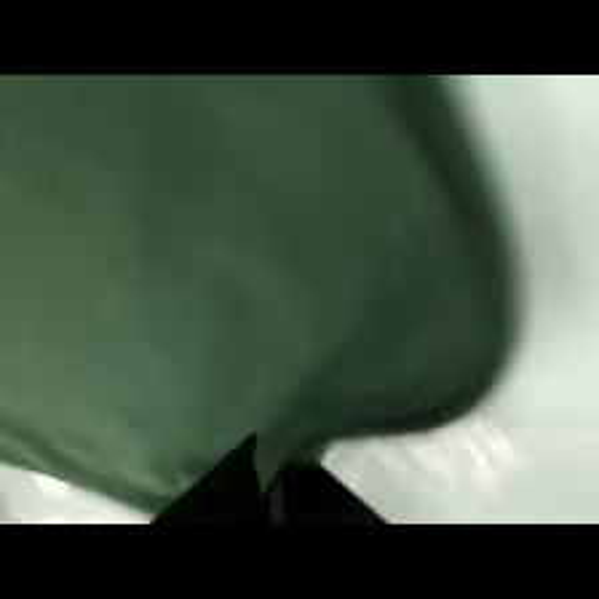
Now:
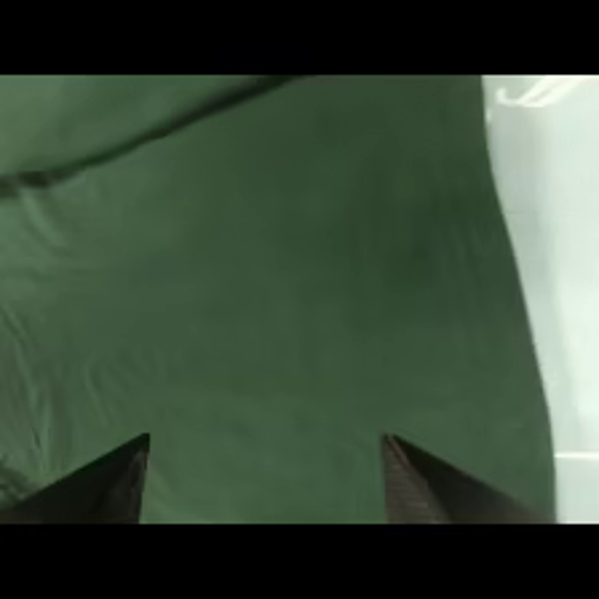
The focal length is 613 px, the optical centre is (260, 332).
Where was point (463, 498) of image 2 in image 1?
on the gripper
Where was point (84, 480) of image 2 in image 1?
on the gripper
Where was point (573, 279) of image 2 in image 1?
out of view
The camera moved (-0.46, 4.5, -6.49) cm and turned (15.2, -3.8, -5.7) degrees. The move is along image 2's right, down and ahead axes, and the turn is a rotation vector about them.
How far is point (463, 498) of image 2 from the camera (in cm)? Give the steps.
Same point in image 1: it moves with the camera, so can't triangulate
Depth ≈ 14.4 cm
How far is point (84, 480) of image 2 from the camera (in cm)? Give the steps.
Same point in image 1: it moves with the camera, so can't triangulate
Depth ≈ 15.4 cm
